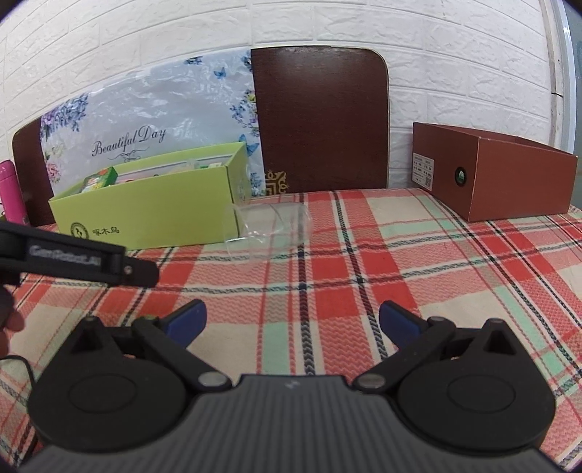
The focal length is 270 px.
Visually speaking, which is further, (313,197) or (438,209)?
(313,197)

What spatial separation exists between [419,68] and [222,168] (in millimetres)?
385

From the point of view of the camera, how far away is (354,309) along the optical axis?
204 mm

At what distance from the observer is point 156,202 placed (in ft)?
0.899

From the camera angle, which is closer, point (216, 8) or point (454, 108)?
point (216, 8)

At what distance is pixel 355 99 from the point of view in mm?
379

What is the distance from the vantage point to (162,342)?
0.230 ft

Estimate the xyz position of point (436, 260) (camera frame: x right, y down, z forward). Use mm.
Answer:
(146, 25, 244)

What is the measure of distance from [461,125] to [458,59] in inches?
5.30

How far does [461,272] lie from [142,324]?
25.8 cm

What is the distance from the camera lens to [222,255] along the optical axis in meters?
0.283

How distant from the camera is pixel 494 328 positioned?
2.78 inches

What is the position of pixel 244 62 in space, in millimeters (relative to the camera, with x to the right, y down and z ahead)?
(-72, -264, 350)

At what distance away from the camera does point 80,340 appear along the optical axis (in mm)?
64

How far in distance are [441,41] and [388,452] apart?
0.559 m

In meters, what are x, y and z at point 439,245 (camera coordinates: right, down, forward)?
(0.160, 0.011, 0.263)

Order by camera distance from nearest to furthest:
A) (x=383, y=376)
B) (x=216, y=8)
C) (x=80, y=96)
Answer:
(x=383, y=376) < (x=216, y=8) < (x=80, y=96)

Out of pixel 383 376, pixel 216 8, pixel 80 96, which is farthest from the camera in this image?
pixel 80 96

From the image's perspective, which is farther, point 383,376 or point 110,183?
point 110,183

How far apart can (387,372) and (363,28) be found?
18.98 inches

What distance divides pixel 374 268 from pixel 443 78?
1.291 ft

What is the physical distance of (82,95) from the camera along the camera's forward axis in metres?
0.347

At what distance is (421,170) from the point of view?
403mm
